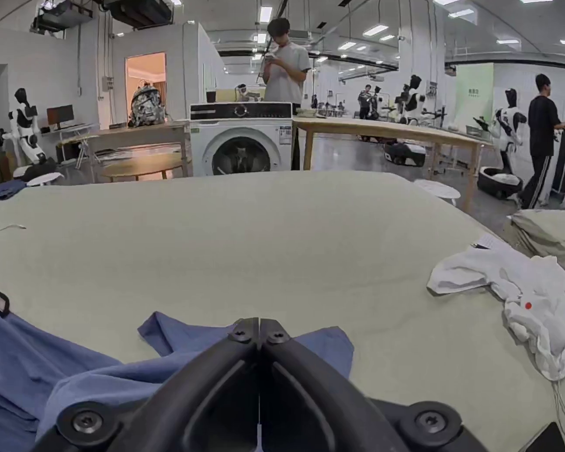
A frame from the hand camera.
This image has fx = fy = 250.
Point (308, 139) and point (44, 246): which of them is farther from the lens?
point (308, 139)
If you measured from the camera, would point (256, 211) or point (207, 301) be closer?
point (207, 301)
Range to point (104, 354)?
22.6 centimetres
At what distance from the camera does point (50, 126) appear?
336.7 centimetres
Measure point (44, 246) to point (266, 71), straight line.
219.4 centimetres
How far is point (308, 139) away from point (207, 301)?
131.0 centimetres
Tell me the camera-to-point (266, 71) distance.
197.1 centimetres
